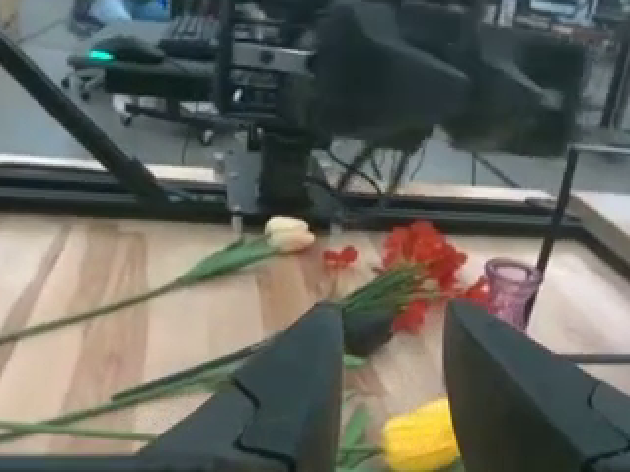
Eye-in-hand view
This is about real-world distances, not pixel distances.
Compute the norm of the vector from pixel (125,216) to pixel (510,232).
44.0 cm
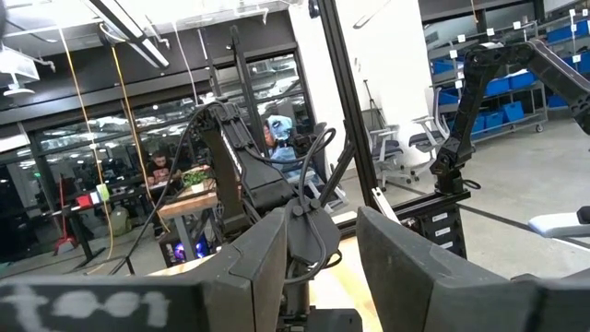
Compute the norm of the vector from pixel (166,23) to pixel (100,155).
206.2 cm
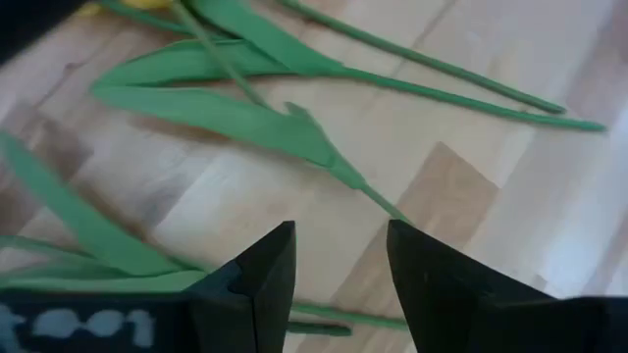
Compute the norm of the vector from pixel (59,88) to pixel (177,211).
7.8 cm
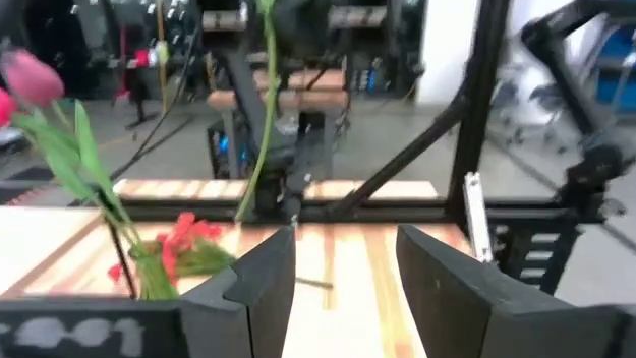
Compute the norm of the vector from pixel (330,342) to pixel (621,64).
438.5 cm
